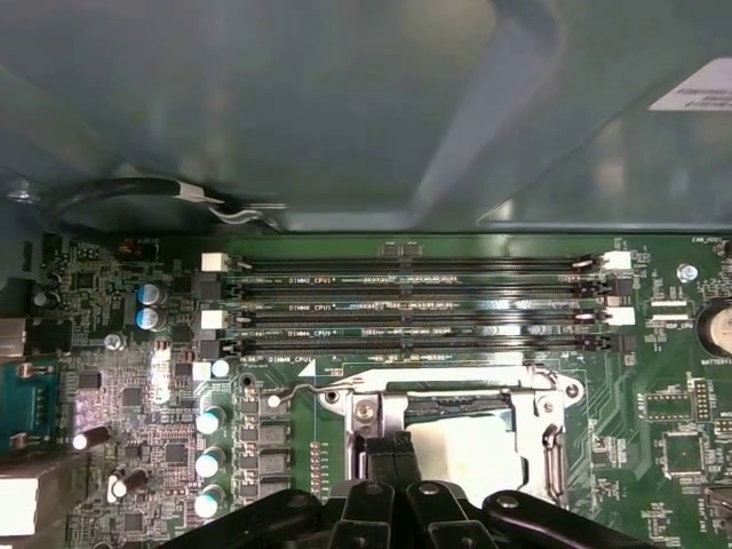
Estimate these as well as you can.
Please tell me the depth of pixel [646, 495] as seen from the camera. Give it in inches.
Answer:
6.9 in
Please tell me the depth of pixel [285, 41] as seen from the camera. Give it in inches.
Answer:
2.7 in
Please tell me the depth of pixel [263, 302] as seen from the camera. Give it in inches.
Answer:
6.8 in
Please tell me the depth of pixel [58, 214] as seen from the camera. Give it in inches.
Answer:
4.7 in
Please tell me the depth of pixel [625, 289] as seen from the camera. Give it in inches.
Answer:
6.5 in
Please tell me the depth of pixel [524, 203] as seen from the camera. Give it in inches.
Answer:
5.8 in
